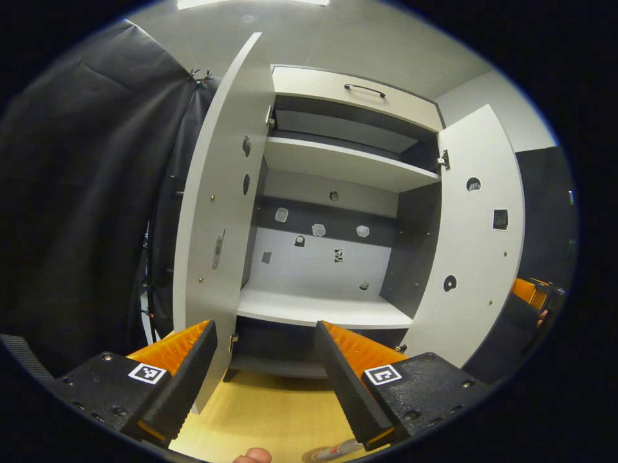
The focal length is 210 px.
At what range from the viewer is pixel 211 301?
9.26 inches

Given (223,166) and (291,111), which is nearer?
(223,166)

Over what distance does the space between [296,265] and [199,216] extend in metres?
0.559

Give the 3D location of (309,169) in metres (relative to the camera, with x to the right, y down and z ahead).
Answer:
(0.009, -0.228, 0.642)

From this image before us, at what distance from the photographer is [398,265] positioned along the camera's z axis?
636 mm

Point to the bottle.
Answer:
(344, 447)

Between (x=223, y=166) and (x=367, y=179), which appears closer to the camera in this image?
(x=223, y=166)

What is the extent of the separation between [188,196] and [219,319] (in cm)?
22.9

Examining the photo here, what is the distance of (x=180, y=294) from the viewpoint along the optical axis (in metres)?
0.162

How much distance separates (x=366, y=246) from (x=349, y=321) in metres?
0.339

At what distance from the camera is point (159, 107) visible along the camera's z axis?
499 millimetres

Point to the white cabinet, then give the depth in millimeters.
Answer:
(333, 309), 524 millimeters

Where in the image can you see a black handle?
[364,89]

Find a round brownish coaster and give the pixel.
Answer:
[313, 456]

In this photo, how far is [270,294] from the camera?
583 millimetres

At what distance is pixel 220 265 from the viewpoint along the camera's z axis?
25.8 centimetres

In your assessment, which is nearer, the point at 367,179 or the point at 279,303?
the point at 279,303

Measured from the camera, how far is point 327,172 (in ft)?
2.136

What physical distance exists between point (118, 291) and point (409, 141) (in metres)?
1.175

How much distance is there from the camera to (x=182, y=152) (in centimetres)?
68.5

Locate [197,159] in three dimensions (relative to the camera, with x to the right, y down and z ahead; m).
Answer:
(-0.100, -0.078, 0.160)
